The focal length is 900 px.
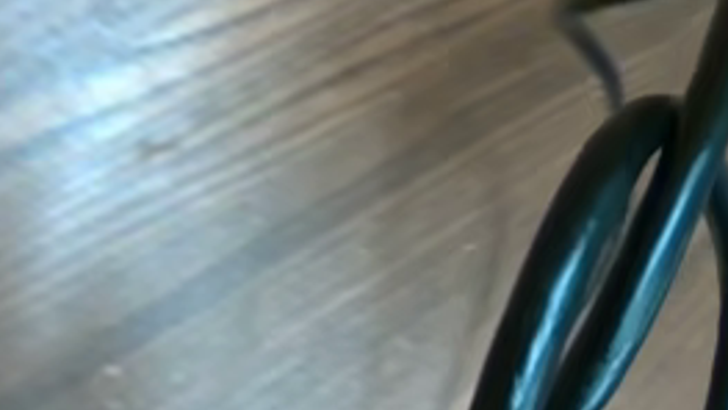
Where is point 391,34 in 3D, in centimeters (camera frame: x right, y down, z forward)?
(1.0, -6.0, 32.1)

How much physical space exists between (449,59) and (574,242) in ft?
0.81

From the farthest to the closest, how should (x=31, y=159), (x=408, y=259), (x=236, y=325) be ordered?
1. (x=408, y=259)
2. (x=236, y=325)
3. (x=31, y=159)

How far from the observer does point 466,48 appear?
13.03 inches

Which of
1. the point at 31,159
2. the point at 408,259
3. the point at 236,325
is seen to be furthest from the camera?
the point at 408,259

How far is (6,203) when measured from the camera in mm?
275

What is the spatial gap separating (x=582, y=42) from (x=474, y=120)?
0.06m

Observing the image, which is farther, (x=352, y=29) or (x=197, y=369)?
(x=352, y=29)

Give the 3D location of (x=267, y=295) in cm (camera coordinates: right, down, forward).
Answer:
(-3.1, 3.0, 30.2)

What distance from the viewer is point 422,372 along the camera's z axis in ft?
1.05

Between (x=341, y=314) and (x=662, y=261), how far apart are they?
0.732ft

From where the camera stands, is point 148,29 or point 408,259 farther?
point 408,259

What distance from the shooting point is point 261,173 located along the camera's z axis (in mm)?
303

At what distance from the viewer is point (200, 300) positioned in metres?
0.29

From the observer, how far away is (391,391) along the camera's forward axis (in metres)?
0.32

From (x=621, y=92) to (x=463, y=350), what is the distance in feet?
0.40

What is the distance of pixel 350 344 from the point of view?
31.1 centimetres

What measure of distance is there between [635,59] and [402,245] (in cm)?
12.8

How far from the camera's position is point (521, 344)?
86mm

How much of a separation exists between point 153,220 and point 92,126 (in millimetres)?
34

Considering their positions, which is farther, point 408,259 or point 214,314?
point 408,259

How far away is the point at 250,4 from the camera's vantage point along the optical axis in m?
0.30

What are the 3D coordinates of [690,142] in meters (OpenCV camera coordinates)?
(0.035, -0.007, 0.094)
